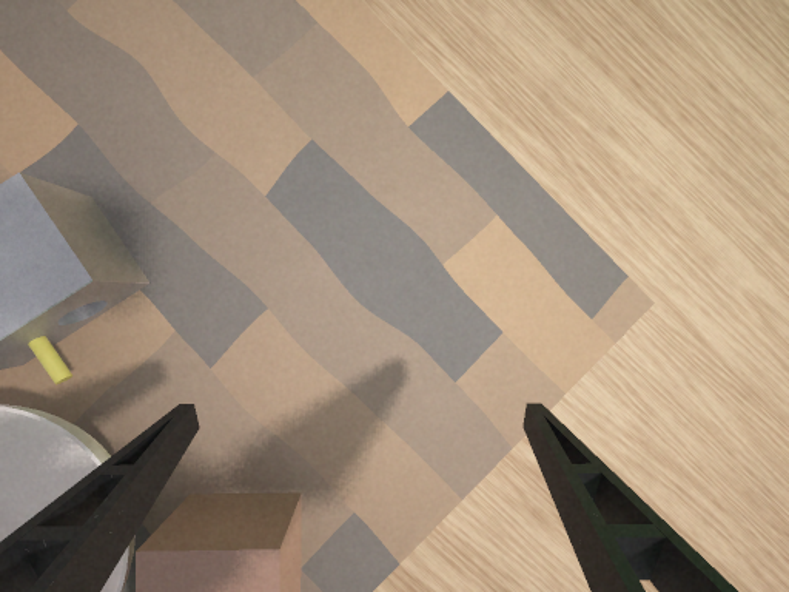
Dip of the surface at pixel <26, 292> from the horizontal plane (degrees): 0
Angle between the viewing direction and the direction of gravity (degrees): 2
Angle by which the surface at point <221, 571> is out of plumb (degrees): 90
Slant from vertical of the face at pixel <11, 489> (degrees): 90
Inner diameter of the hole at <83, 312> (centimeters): 2.0
